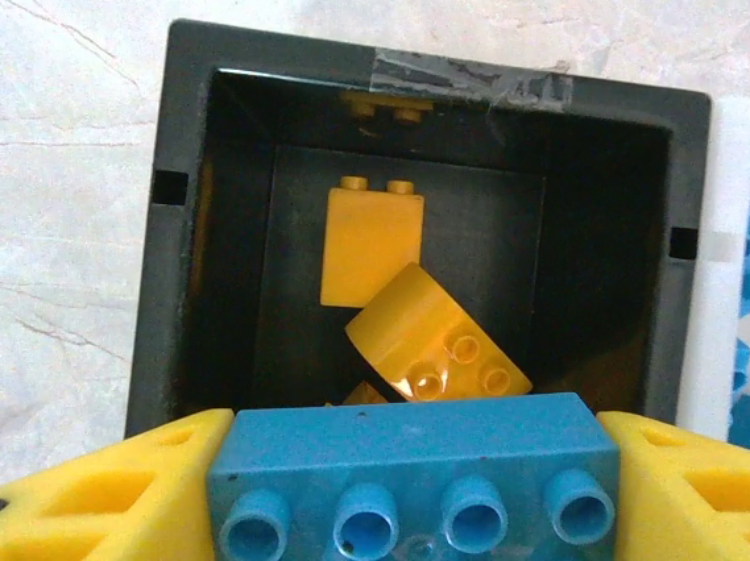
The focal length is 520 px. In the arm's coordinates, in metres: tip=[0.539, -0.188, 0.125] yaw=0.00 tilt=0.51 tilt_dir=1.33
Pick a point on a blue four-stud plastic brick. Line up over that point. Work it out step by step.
Blue four-stud plastic brick: pixel (419, 443)
Spot straight below the gripper: (418, 442)
Error right in the image ≈ -0.002 m
Error up in the image ≈ 0.005 m
Image right, in the arm's axes = (cos(yaw), sin(yaw)) = (cos(0.00), sin(0.00)) = (1.000, 0.000)
Image up, in the arm's axes = (-sin(yaw), cos(yaw)) = (0.000, 1.000)
Move = error right × image right + error up × image up = -0.002 × (1.000, 0.000) + 0.005 × (0.000, 1.000) = (-0.002, 0.005) m
New position = tip + move = (0.539, -0.188) + (-0.002, 0.005) = (0.537, -0.183) m
Distance to move = √((-0.002)² + 0.005²) = 0.005 m
Already lined up (within 0.02 m)? 0.005 < 0.02, so yes
